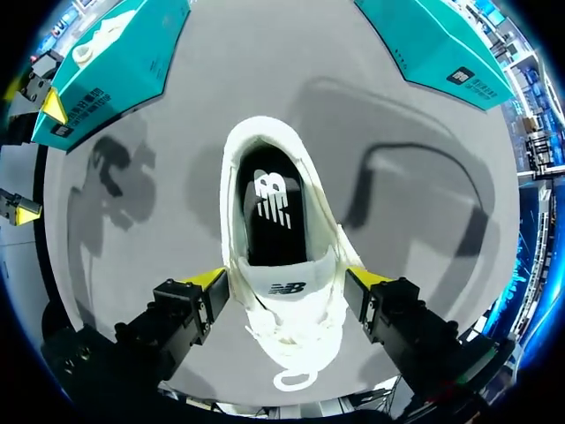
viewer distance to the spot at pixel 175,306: 6 cm
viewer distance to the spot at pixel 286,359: 16 cm
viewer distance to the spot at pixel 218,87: 22 cm
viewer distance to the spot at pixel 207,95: 22 cm
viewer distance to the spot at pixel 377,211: 22 cm
